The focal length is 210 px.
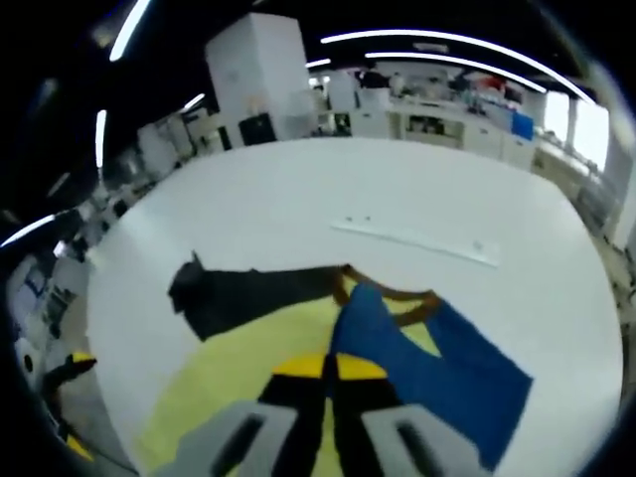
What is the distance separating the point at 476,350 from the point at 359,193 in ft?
1.248

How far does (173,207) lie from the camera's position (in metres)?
0.663

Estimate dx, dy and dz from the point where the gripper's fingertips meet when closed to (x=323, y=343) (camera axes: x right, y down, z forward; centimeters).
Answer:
(-1.3, 3.9, 9.2)

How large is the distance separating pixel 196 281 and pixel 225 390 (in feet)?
0.578

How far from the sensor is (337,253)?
32.3 cm

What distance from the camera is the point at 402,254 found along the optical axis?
0.983ft

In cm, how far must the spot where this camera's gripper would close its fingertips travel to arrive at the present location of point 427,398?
11.4

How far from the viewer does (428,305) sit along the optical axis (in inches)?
8.86

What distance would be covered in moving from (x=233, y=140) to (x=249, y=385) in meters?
3.191

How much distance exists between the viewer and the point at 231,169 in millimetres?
800

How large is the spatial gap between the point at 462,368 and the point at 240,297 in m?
0.300

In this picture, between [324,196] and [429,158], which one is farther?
[429,158]

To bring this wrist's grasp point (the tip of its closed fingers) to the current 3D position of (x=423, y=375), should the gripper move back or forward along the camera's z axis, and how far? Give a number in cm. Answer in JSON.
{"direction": "forward", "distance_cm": 3.7}

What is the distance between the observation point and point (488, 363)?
15.8 cm

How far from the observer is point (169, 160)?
153.85 inches

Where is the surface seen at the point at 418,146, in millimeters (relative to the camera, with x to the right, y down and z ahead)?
(356, -427, 658)

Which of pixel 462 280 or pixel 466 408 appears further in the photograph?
pixel 462 280

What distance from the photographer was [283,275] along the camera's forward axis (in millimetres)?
304

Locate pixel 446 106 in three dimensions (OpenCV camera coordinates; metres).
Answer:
(2.790, -3.495, 3.254)

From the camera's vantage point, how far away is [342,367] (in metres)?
0.094

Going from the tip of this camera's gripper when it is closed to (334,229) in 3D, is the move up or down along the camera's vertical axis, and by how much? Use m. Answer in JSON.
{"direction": "up", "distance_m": 0.107}

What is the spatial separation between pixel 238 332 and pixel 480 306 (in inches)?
12.50

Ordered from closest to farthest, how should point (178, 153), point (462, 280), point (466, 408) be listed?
1. point (466, 408)
2. point (462, 280)
3. point (178, 153)

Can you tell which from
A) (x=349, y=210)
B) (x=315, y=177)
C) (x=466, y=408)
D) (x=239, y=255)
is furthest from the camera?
(x=315, y=177)

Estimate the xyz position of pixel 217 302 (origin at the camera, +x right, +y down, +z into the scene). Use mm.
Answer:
(-166, 68, 285)

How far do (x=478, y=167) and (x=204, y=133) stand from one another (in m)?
6.222

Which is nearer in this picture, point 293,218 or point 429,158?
point 293,218
